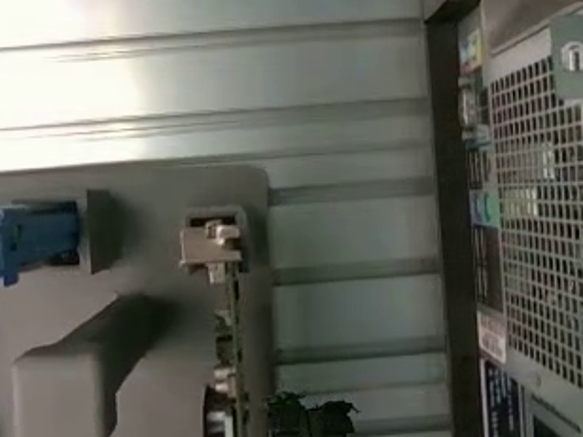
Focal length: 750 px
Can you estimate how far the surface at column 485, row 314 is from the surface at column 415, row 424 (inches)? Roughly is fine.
3 in

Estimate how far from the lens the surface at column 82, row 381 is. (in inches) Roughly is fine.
9 in

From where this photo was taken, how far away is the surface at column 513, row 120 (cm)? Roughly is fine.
29 cm

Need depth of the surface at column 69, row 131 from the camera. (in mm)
365 mm

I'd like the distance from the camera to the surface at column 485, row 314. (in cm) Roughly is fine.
34 cm

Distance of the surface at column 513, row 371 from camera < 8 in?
no

